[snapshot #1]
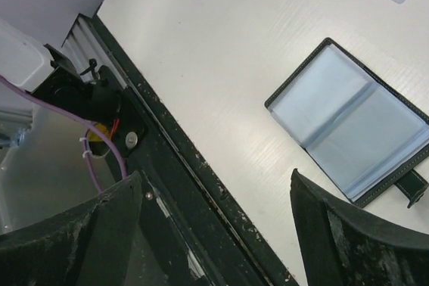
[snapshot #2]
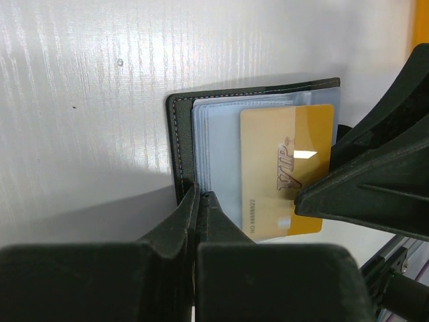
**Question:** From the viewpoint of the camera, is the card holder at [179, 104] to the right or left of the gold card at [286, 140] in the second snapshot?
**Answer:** Left

